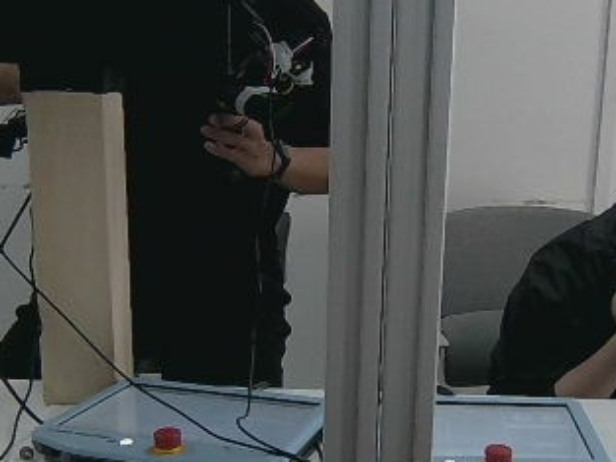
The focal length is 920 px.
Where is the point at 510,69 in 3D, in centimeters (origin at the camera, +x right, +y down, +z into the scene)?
(51.1, -40.5, 231.1)

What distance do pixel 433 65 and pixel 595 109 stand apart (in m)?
1.976

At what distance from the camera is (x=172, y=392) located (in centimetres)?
115.8

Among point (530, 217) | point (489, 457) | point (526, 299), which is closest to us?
point (489, 457)

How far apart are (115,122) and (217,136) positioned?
0.126m

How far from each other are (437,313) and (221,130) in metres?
0.740

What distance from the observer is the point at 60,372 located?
1182mm

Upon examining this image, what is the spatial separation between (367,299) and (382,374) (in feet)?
0.144

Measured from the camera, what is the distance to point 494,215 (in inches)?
84.97

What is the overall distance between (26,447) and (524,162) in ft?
5.345

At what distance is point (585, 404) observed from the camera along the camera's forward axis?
1189mm

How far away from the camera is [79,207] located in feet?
3.772

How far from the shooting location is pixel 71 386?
1184 millimetres

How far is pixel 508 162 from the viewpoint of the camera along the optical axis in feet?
7.732

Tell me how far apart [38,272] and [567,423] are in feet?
2.208

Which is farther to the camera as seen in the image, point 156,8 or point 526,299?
point 526,299

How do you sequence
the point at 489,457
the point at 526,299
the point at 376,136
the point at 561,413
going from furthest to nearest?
the point at 526,299 > the point at 561,413 > the point at 489,457 > the point at 376,136

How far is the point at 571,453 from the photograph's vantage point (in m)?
0.963

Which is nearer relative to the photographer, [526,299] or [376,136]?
[376,136]

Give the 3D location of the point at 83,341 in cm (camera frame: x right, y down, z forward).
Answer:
(-28.3, 14.0, 117.4)

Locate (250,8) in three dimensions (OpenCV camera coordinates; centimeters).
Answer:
(-6.7, -26.6, 113.5)

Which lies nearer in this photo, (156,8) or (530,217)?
(156,8)

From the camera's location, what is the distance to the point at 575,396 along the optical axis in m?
1.415
